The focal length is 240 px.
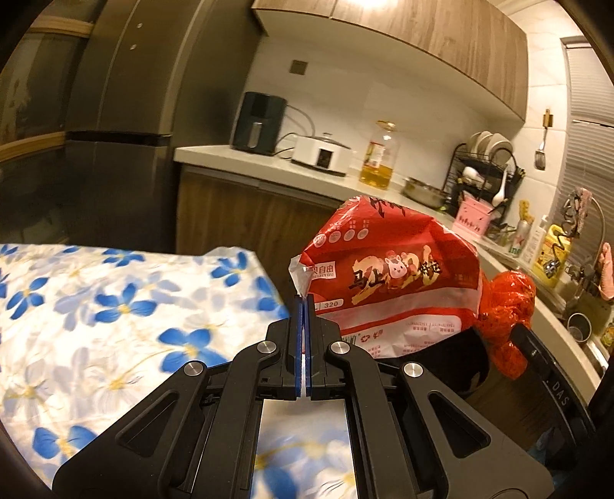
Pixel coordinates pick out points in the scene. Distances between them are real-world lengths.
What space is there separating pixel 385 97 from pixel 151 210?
128.8 centimetres

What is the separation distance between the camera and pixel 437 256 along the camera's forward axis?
14.9 cm

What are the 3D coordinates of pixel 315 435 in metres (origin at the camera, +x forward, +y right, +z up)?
(0.184, 0.012, -0.201)

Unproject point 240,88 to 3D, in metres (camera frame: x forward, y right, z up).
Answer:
(1.038, -0.352, 0.853)

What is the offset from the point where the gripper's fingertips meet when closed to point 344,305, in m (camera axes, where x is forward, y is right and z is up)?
(0.002, 0.024, -0.001)

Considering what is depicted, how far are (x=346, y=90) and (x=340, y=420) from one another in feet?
4.535

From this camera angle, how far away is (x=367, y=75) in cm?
103.3

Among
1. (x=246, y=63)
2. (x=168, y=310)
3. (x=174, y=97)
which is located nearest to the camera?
(x=168, y=310)

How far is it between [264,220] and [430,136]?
1.103 m

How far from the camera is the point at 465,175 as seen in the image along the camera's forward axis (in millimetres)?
1021

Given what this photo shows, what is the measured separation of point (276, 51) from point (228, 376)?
1.490 meters

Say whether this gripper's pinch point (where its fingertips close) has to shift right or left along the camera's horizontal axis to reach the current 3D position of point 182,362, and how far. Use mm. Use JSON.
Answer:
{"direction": "left", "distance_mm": 140}

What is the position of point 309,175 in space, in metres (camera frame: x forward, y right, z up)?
(0.764, 0.016, 0.233)

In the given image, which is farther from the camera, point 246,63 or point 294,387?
point 246,63

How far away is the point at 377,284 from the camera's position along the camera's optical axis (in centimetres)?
13.4

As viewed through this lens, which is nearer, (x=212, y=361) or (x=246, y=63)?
(x=212, y=361)

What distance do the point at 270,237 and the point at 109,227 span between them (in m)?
0.700

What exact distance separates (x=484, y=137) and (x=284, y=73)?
1140 mm

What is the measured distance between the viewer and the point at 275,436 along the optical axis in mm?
174

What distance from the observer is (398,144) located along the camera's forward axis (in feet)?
3.325

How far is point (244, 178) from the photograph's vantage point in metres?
0.770

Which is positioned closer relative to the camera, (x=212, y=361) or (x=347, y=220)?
(x=347, y=220)

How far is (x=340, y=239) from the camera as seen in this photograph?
0.425ft

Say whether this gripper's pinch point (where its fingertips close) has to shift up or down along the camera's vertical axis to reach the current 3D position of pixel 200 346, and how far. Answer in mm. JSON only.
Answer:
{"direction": "down", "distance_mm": 94}

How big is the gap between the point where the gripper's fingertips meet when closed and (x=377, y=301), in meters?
0.047

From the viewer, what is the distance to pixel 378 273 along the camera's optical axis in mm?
134

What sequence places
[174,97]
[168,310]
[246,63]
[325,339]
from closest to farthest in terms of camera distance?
1. [325,339]
2. [168,310]
3. [174,97]
4. [246,63]
